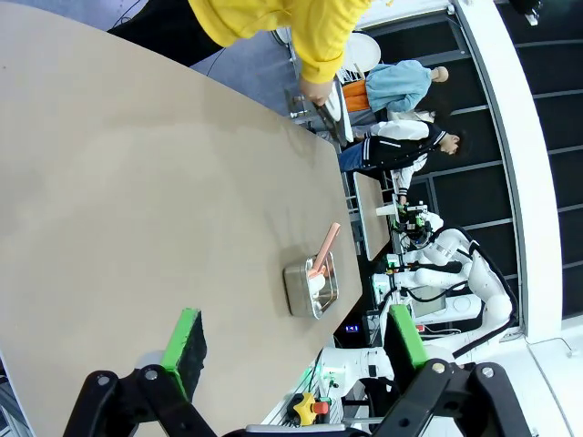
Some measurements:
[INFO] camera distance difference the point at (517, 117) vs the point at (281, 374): 112 in
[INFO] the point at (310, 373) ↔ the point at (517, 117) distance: 165 in
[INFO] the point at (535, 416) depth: 88 in
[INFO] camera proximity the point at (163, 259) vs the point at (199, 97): The point at (163, 259)
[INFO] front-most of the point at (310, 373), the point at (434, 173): The point at (310, 373)
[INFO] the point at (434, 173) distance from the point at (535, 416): 132 in
